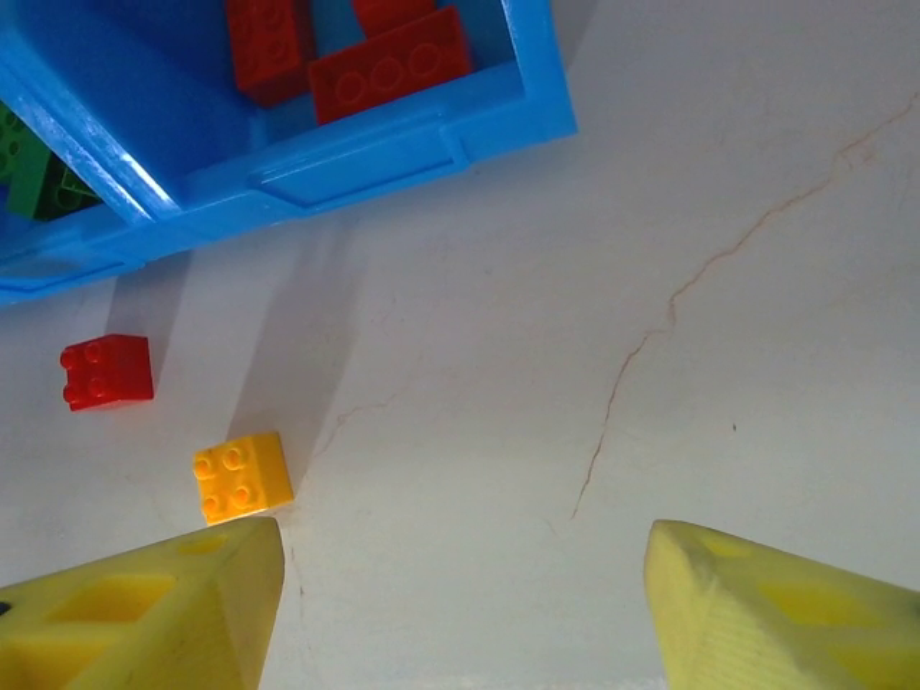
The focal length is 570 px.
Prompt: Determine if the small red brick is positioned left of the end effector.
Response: yep

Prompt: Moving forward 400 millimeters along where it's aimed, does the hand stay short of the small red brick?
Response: nope

